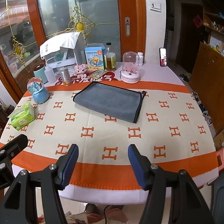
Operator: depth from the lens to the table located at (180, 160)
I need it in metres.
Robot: I'd estimate 0.290 metres.
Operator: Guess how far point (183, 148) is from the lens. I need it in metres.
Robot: About 0.316 metres from the camera.
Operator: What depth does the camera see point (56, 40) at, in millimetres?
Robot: Depth: 507 millimetres.
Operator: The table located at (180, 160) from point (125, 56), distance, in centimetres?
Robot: My estimate is 52.5 centimetres.
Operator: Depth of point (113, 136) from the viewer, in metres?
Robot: The depth is 0.368 metres.
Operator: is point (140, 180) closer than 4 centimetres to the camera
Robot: no
